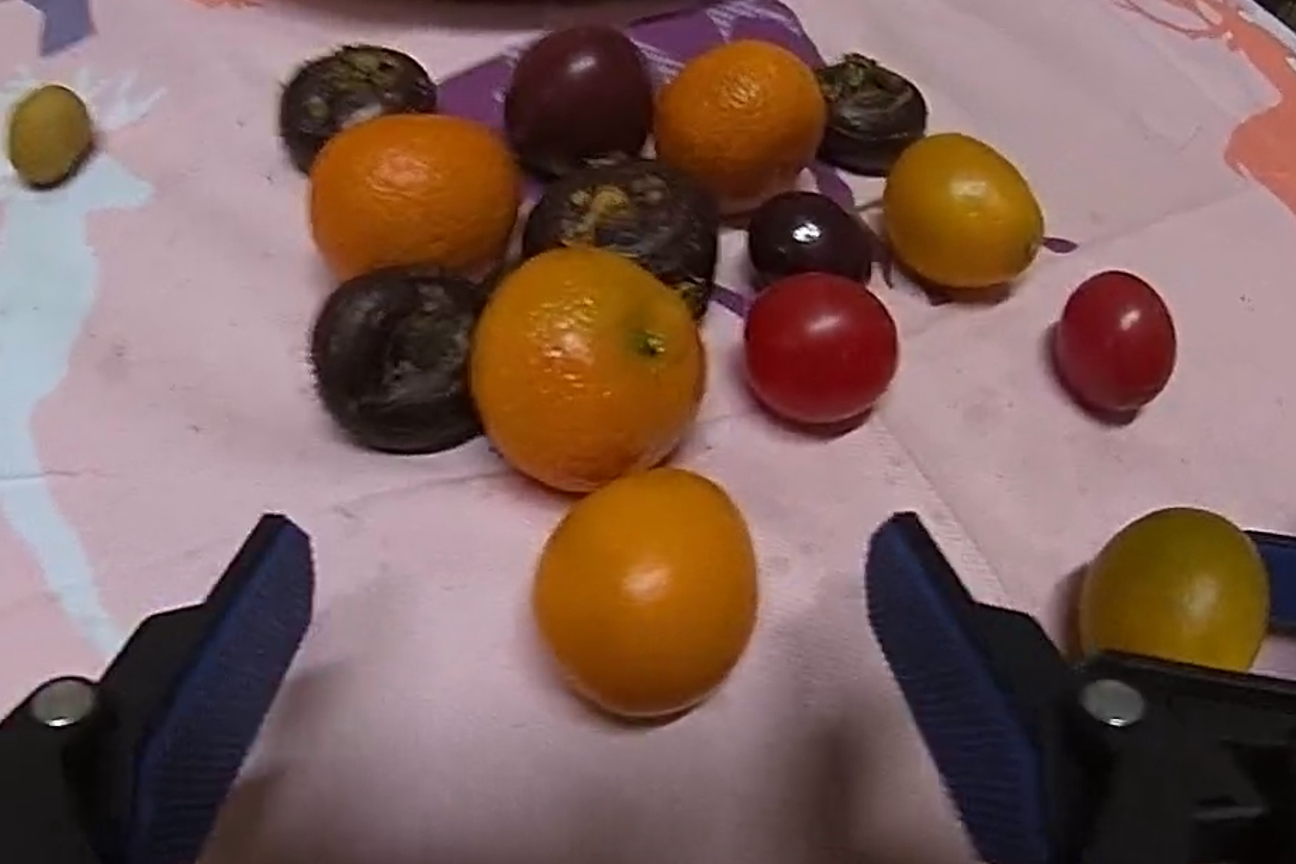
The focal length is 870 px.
Cropping away the upper part of the picture bit by bit, which of the small yellow fruit near x=49, y=131 or the orange fruit near x=581, y=353 is the last to remain?
the orange fruit
With y measured downward from the top of the image, whose center has the lower y number, the orange fruit near x=581, y=353 or the small yellow fruit near x=49, y=131?
the small yellow fruit
In standard pixel coordinates, does the orange fruit near x=581, y=353 have a larger x-coordinate than the small yellow fruit near x=49, y=131?
yes
If the image is turned a quarter turn counterclockwise, does the small yellow fruit near x=49, y=131 end up lower or higher than the orange fruit near x=581, y=353?
lower
